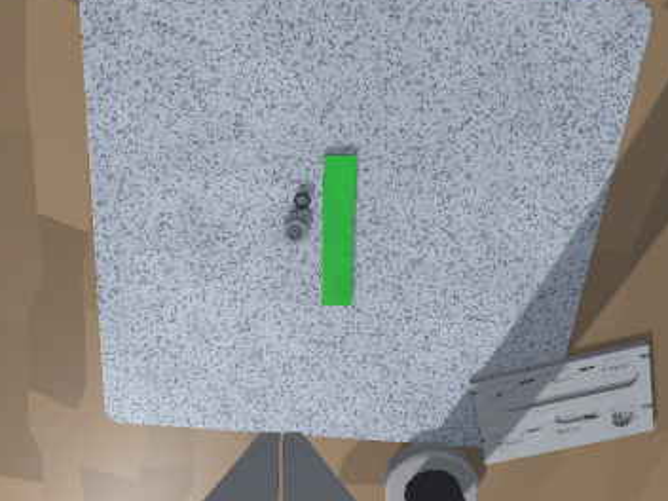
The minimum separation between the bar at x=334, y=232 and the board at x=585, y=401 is 13.3 cm.
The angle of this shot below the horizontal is 75°.
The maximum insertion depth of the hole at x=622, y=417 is 0.7 cm.
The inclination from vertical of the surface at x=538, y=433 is 90°.
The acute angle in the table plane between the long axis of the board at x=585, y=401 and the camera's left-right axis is 14°.
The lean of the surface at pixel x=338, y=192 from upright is 90°.
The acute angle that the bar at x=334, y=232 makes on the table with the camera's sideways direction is 89°.
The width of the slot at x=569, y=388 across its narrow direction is 2.4 cm.
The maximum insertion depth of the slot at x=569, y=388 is 0.5 cm.
